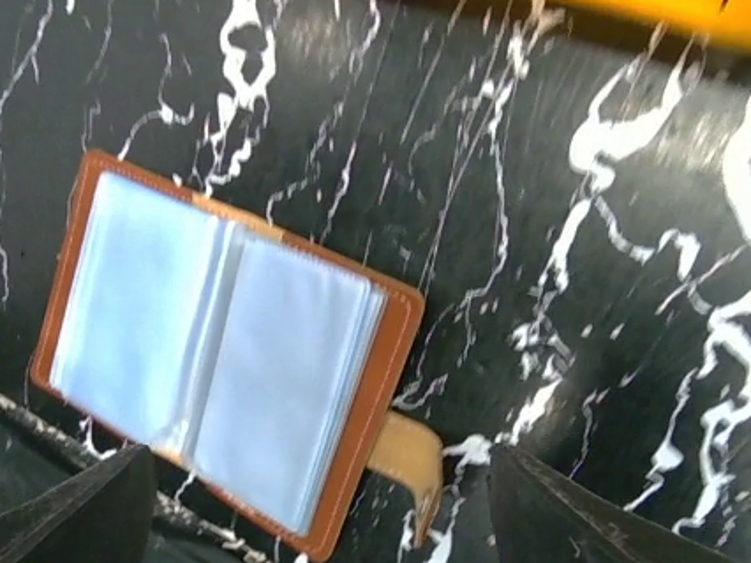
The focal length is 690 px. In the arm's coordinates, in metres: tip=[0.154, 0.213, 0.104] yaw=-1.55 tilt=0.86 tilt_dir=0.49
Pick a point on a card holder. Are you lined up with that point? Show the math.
Card holder: at (223, 339)
Going straight down, the gripper lands at: (448, 403)
Error right in the image ≈ -0.081 m
Error up in the image ≈ 0.018 m
Image right, in the arm's axes = (cos(yaw), sin(yaw)) = (cos(-1.55), sin(-1.55)) = (0.021, -1.000)
Image up, in the arm's axes = (-sin(yaw), cos(yaw)) = (1.000, 0.021)
Move = error right · image right + error up · image up = -0.081 · (0.021, -1.000) + 0.018 · (1.000, 0.021) = (0.016, 0.081) m
New position = tip + move = (0.154, 0.213) + (0.016, 0.081) = (0.170, 0.294) m
Distance to move = √(0.016² + 0.081²) = 0.083 m
Lined up (within 0.02 m)? 0.083 ≥ 0.02, so no
